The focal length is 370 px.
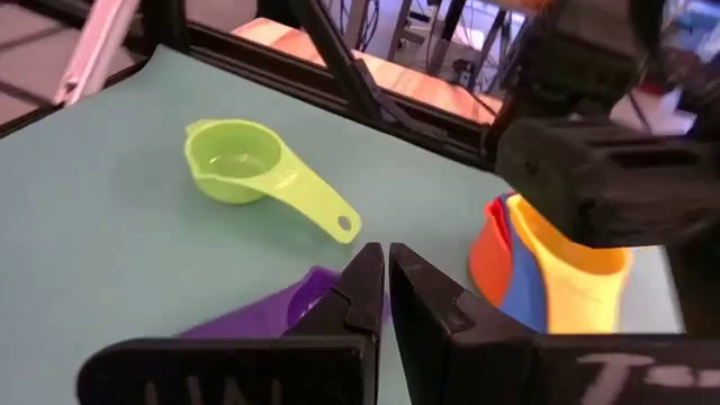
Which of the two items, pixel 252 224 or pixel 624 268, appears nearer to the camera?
pixel 624 268

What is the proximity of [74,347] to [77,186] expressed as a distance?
0.115 meters

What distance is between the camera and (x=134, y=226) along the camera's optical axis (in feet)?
0.757

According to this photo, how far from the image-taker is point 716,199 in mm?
82

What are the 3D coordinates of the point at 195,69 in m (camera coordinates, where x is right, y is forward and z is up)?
(-0.165, 0.370, 0.133)

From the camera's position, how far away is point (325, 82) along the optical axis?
1.235 ft

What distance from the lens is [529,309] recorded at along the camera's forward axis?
0.198 metres

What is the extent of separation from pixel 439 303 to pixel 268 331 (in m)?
0.139

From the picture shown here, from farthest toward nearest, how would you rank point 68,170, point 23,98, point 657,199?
point 23,98
point 68,170
point 657,199

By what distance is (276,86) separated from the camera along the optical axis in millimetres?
367

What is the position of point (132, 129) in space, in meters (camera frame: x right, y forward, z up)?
(-0.180, 0.291, 0.056)

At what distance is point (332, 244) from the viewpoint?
9.98 inches

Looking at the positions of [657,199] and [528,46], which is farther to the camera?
[528,46]

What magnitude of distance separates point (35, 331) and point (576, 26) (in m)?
0.359

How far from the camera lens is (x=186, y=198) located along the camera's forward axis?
25.5 cm

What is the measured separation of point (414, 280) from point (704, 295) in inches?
5.15

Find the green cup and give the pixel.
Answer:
[261, 174]

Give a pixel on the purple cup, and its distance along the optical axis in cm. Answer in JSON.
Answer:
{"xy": [276, 308], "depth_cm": 19.4}

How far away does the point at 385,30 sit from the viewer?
2.583 m
